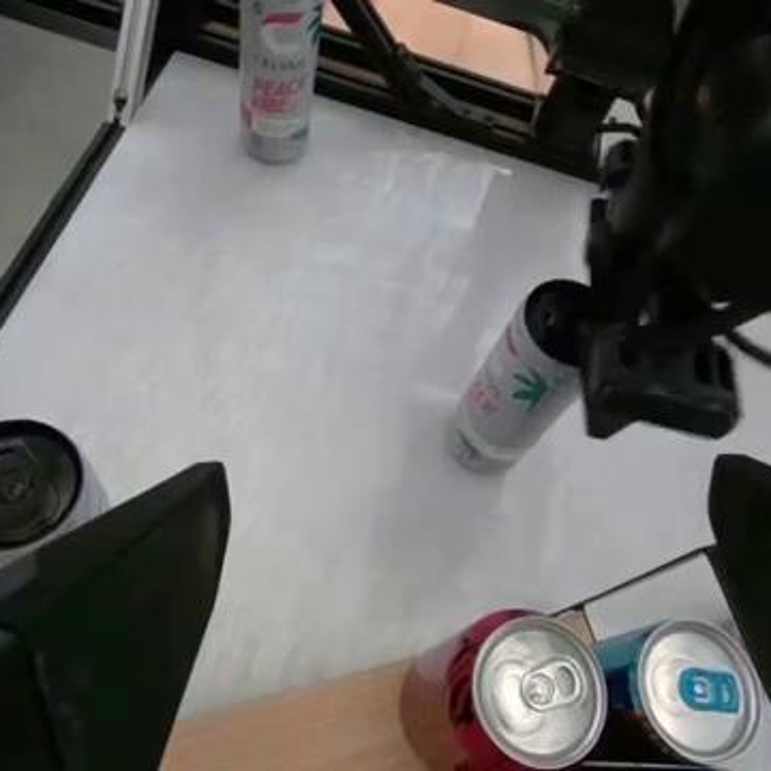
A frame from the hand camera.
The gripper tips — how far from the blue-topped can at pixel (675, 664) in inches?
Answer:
roughly 8.3 inches
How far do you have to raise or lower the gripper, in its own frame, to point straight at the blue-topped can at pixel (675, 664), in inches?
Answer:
down: 5.6 inches
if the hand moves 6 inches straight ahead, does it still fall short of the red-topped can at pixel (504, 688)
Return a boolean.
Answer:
false
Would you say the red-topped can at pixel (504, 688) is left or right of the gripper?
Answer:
right
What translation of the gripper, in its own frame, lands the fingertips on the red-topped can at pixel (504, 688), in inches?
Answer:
right: 1.1 inches, down: 5.8 inches, forward: 4.4 inches
